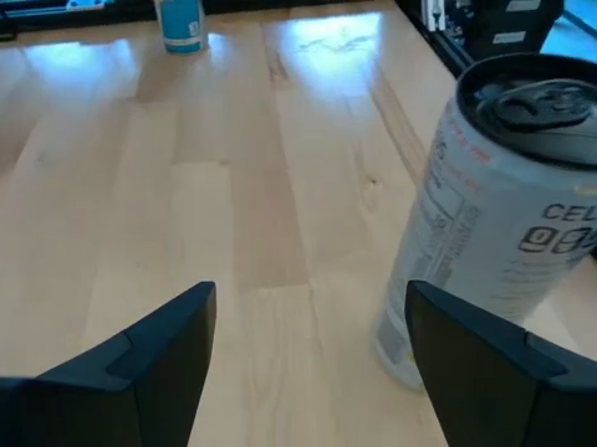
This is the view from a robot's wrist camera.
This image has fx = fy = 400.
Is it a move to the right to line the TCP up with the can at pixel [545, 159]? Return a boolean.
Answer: True
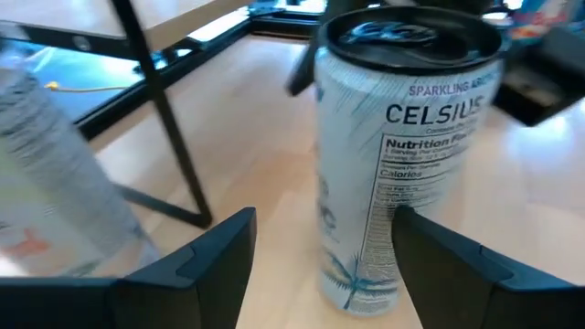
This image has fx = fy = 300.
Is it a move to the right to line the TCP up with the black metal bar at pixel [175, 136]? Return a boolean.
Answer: False
